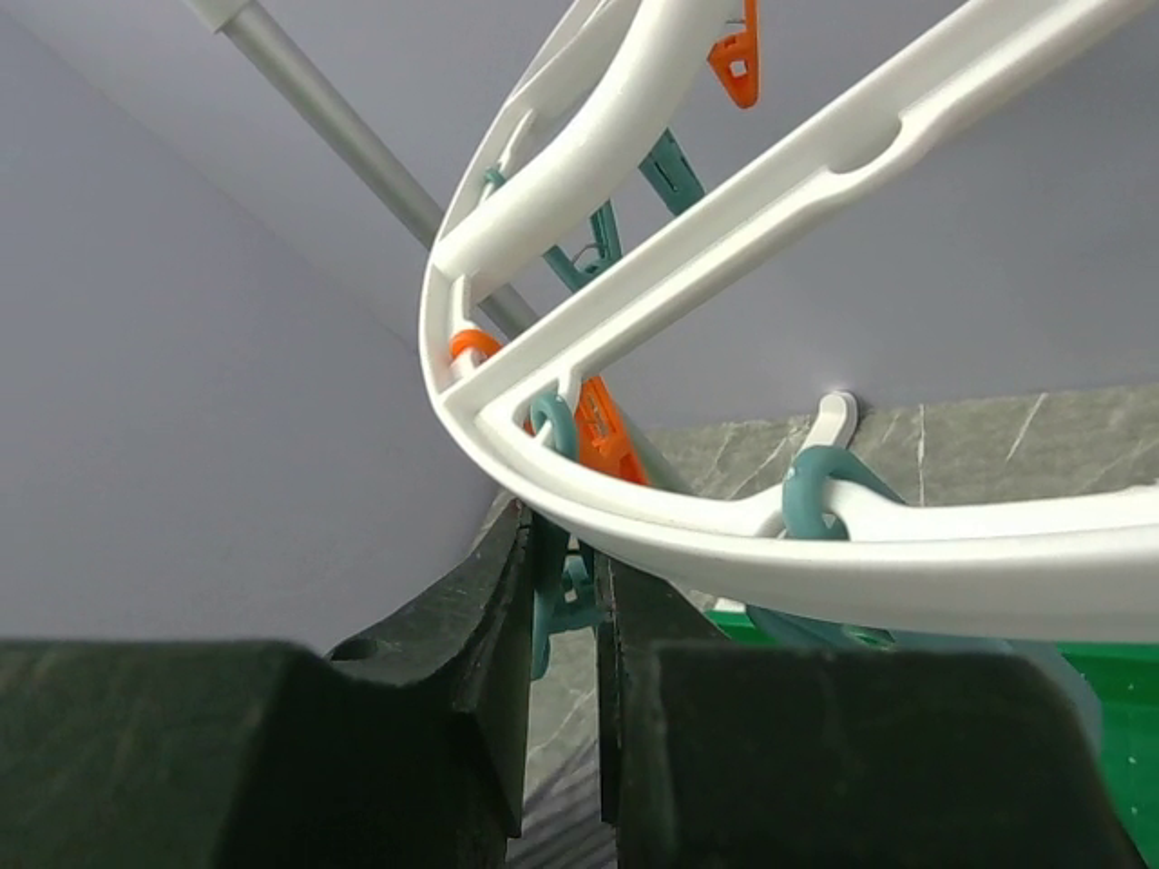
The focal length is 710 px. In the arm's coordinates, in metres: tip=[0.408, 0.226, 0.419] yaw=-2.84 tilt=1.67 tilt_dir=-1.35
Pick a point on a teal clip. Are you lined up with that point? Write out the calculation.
Teal clip: pixel (558, 611)
Spot straight below the gripper: (568, 518)
Gap right in the image ≈ -0.003 m
Gap up in the image ≈ -0.020 m
Image right, in the arm's axes = (cos(yaw), sin(yaw)) = (cos(-2.84), sin(-2.84)) = (-0.955, -0.297)
Image up, in the arm's axes = (-sin(yaw), cos(yaw)) = (0.297, -0.955)
Move = gap right * image right + gap up * image up = -0.003 * (-0.955, -0.297) + (-0.020) * (0.297, -0.955) = (-0.003, 0.020) m
New position = tip + move = (0.408, 0.226) + (-0.003, 0.020) = (0.405, 0.246) m
Distance to move = sqrt((-0.003)^2 + 0.020^2) = 0.02022 m
Lined up (within 0.02 m)? 0.02022 >= 0.02, so no
